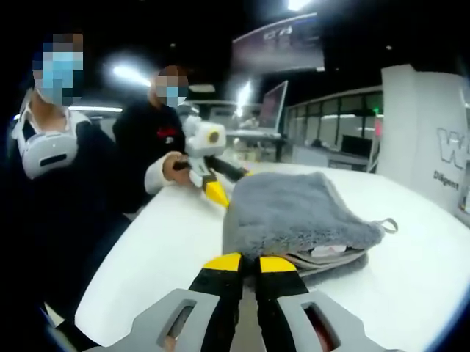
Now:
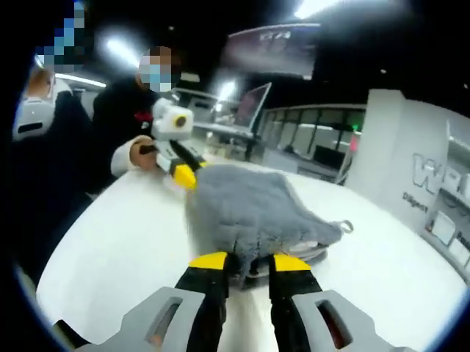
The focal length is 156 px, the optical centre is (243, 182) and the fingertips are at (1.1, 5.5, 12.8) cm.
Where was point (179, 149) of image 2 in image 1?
[216, 164]
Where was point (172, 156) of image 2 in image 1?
[204, 172]
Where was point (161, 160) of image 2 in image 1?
[193, 177]
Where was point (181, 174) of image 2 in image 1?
[211, 190]
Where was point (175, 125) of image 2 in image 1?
[209, 141]
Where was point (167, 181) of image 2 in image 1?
[203, 194]
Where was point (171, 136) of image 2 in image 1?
[206, 151]
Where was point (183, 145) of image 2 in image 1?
[220, 159]
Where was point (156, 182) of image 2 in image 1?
[193, 194]
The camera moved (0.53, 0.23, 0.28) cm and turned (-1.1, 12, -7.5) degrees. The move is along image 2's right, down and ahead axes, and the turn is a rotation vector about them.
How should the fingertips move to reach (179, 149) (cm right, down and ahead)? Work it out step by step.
In image 1: (216, 164)
Lens distortion: small
With the camera's turn undone = (216, 164) rotated by (1.1, -12, 7.5) degrees = (184, 154)
Disparity in x = 184 - 179 = 5 px, too small to triangulate
Estimated depth ~ 28.6 cm
Right of the camera ~ -12.7 cm
Down from the camera ~ -6.4 cm
Offset = (right, down, depth) - fingertips = (-12.7, -6.4, 28.6) - (1.1, 5.5, 12.8) = (-13.8, -11.9, 15.8) cm
Is that point where the fingertips would close? no
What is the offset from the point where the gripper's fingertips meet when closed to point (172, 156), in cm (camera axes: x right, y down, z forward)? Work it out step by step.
In image 1: (204, 172)
Lens distortion: small
With the camera's turn undone = (204, 172) rotated by (1.1, -12, 7.5) degrees = (169, 160)
Disparity in y = 160 - 156 = 4 px, too small to triangulate
Estimated depth ~ 25.7 cm
Right of the camera ~ -12.7 cm
Down from the camera ~ -4.6 cm
Offset = (right, down, depth) - fingertips = (-12.7, -4.6, 25.7) - (1.1, 5.5, 12.8) = (-13.8, -10.1, 12.9) cm
Is that point where the fingertips would close? no
